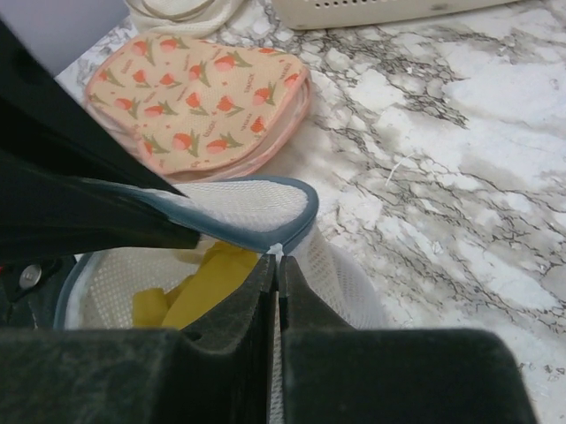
**Does the point at (511, 90) appear deeper in the image than the point at (55, 43)? Return a boolean.**
false

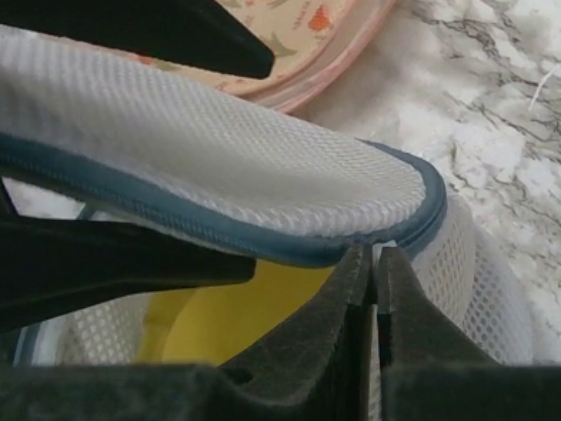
**Does the point at (443, 27) appear deeper in the image than the point at (49, 9)? Return a boolean.**
true

